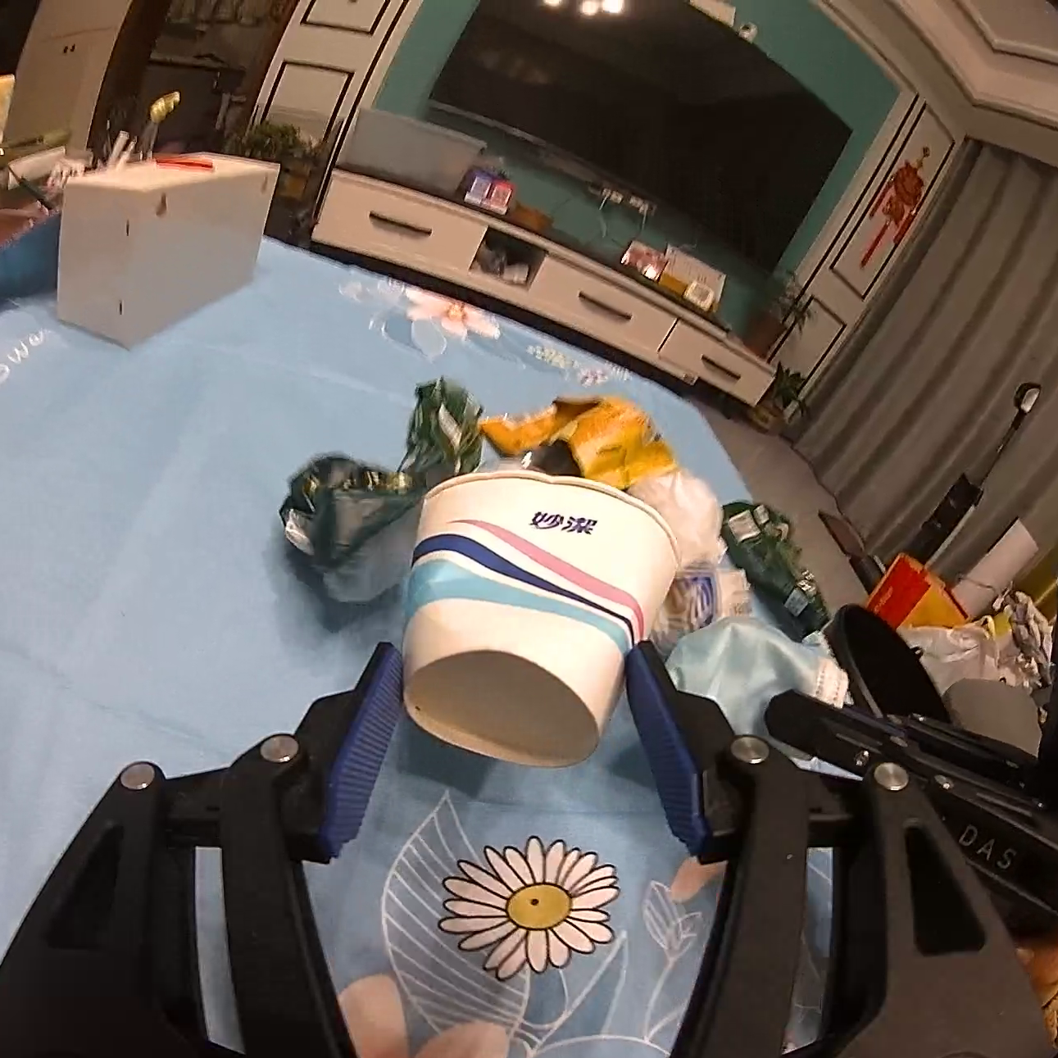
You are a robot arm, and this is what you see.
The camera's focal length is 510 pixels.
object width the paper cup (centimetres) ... 6.2
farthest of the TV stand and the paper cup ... TV stand
